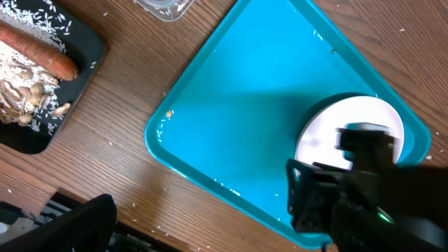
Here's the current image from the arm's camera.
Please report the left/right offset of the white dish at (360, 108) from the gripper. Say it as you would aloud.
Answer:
Right eight inches.
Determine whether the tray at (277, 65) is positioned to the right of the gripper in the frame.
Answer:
Yes.
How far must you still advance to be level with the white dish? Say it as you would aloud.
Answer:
Ten inches.
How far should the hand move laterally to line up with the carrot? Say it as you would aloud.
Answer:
Left eight inches.
